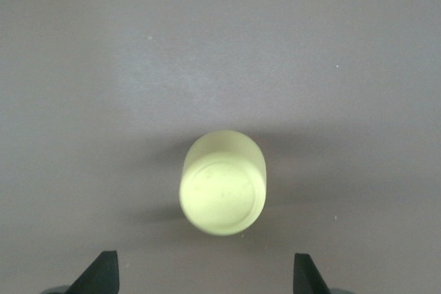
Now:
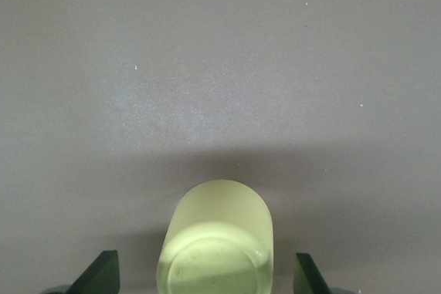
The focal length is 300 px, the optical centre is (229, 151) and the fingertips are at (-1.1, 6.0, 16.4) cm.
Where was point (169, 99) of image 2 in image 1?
[179, 63]
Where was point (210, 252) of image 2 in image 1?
[219, 173]
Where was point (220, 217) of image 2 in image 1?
[225, 149]
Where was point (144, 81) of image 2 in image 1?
[156, 49]
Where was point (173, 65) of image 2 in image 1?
[181, 34]
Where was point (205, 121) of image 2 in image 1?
[209, 82]
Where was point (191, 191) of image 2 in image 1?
[199, 140]
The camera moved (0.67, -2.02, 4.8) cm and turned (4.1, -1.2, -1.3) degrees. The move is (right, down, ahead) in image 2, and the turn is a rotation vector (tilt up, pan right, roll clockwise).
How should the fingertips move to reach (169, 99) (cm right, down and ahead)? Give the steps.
Same point in image 1: (179, 63)
Lens distortion: small
Without the rotation = (179, 63) rotated by (-4.1, 1.2, 1.3) degrees = (188, 85)
Shift in x = 188 - 169 = 19 px
Pixels from centre = 188 - 229 = -41 px
Depth = (focal length · move right - pixels from centre · move ahead) / shift = (300 · 0.67 - (-41) · 4.8) / 19 = (201 - (-196.8)) / 19 = 397.8 / 19 = 20.9 cm
Right of the camera = (x - centre x) · depth / focal length = (169 - 229) · 20.9 / 300 = -4.2 cm
Down from the camera = (y - centre y) · depth / focal length = (99 - 151) · 20.9 / 300 = -3.6 cm
Offset = (right, down, depth) - fingertips = (-4.2, -3.6, 20.9) - (-1.1, 6.0, 16.4) = (-3.1, -9.6, 4.5) cm
Between the fingers? no
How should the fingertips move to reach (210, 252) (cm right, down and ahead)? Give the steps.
Same point in image 1: (219, 173)
Lens distortion: small
Without the rotation = (219, 173) rotated by (-4.1, 1.2, 1.3) degrees = (224, 195)
Shift in y = 195 - 252 = -57 px
Pixels from centre = 195 - 151 = 44 px
Depth = (focal length · move down - pixels from centre · move ahead) / shift = (300 · (-2.02) - 44 · 4.8) / (-57) = (-606 - 211.2) / (-57) = -817.2 / (-57) = 14.3 cm
Right of the camera = (x - centre x) · depth / focal length = (210 - 229) · 14.3 / 300 = -0.9 cm
Down from the camera = (y - centre y) · depth / focal length = (252 - 151) · 14.3 / 300 = 4.8 cm
Offset = (right, down, depth) - fingertips = (-0.9, 4.8, 14.3) - (-1.1, 6.0, 16.4) = (0.2, -1.2, -2.1) cm
Between the fingers? maybe
